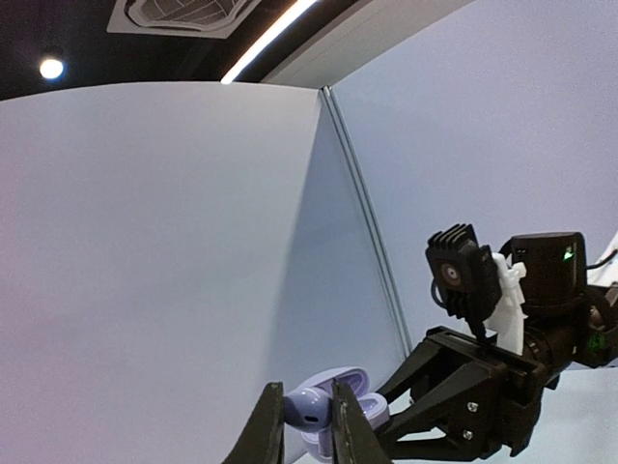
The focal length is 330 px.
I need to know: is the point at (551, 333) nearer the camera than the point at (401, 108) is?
Yes.

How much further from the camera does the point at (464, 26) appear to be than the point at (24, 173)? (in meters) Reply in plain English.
by 0.213 m

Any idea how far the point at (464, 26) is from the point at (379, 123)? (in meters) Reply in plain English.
approx 0.373 m

